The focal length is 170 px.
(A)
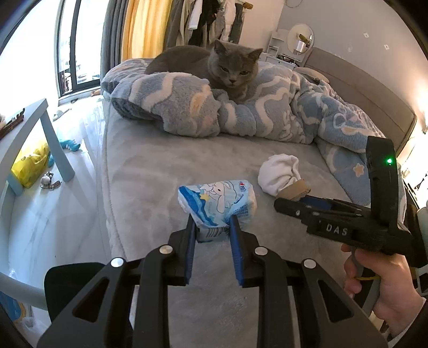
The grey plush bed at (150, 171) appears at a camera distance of 8.2 in.
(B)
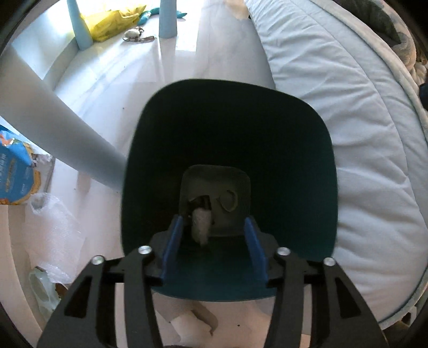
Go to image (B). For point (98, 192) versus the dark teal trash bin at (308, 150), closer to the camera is the dark teal trash bin at (308, 150).
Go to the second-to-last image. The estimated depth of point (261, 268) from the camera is 2.7 in.
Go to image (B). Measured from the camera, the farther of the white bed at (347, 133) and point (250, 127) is point (250, 127).
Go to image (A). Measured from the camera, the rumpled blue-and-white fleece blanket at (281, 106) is 12.4 in away.
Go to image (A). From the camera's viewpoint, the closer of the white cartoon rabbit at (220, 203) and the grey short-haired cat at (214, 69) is the white cartoon rabbit.
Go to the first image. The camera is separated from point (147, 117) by 9.1 in.
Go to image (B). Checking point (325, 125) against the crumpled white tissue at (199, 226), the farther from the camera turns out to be the crumpled white tissue at (199, 226).
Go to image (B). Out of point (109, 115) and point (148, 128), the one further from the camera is point (109, 115).
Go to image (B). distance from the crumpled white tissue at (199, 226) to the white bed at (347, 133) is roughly 12.4 in
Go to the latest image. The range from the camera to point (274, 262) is 2.8 in.
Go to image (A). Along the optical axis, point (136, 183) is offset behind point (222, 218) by 3.0 in.
